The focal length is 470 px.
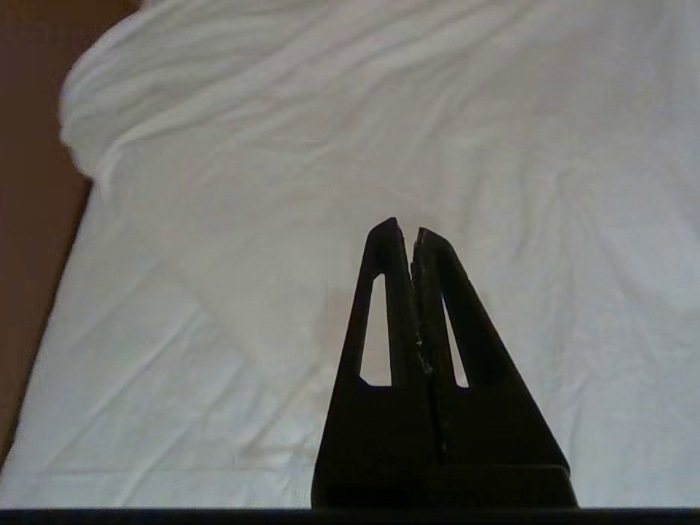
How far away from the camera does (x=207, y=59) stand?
651 millimetres

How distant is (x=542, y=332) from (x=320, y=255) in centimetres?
19.7

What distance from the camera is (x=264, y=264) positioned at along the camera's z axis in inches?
17.16

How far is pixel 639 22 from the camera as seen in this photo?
0.471 meters

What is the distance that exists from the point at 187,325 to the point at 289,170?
216mm

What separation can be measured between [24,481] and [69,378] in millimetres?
113

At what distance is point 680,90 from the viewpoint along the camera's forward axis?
0.418 m

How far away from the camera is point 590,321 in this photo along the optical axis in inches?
12.52

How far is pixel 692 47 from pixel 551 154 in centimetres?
22.1

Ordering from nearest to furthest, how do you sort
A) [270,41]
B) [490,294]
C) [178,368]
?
1. [490,294]
2. [178,368]
3. [270,41]

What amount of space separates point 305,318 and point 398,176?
6.18 inches

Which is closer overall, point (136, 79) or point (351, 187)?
point (351, 187)

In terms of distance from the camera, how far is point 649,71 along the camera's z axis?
0.432 m

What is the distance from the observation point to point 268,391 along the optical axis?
0.469 meters

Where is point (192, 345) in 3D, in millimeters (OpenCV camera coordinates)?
(-175, 92, 535)

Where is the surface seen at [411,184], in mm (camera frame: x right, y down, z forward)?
(56, -71, 426)

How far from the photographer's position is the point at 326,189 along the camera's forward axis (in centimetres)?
46.1

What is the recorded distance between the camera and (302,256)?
16.85 inches

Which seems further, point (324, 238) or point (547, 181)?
point (324, 238)

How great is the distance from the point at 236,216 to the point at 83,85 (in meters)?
0.471

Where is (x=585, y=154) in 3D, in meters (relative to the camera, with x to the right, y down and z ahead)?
(0.193, -0.089, 0.375)

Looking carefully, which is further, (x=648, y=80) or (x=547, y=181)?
(x=648, y=80)

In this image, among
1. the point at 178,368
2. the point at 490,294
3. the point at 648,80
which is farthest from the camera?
the point at 178,368
